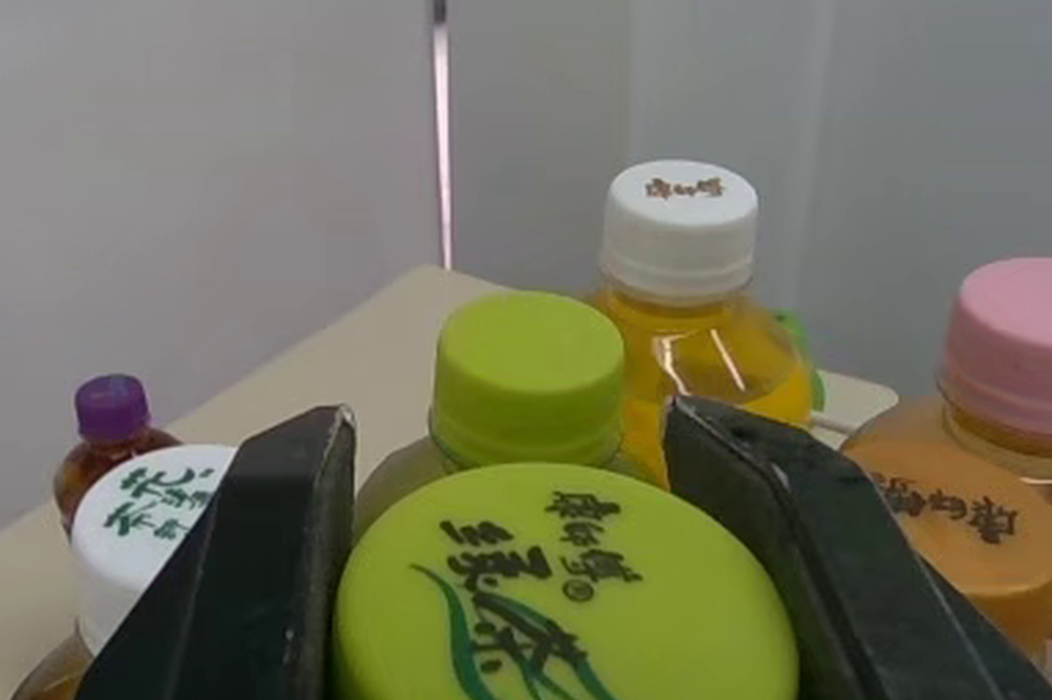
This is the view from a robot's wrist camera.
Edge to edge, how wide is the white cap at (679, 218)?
3 cm
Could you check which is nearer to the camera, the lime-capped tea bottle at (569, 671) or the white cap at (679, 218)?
the lime-capped tea bottle
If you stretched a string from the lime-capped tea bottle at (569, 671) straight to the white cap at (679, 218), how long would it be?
14 cm
